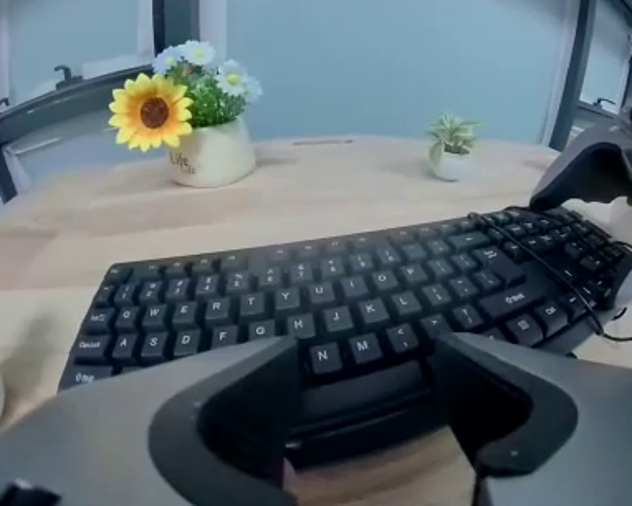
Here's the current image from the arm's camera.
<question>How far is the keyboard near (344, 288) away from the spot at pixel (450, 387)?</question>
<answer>Looks like 7.7 centimeters.</answer>
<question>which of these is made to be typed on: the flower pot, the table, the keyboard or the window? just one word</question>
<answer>keyboard</answer>
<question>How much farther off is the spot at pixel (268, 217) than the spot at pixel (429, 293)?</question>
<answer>Estimated 12.9 centimeters.</answer>
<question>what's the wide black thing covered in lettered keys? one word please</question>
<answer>keyboard</answer>
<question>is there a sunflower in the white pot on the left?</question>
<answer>yes, there's a yellow sunflower in it.</answer>
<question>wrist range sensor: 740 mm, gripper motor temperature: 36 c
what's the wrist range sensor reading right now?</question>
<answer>it reads 740 mm</answer>
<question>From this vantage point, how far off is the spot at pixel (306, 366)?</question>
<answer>The camera is 12.1 centimeters from the spot at pixel (306, 366).</answer>
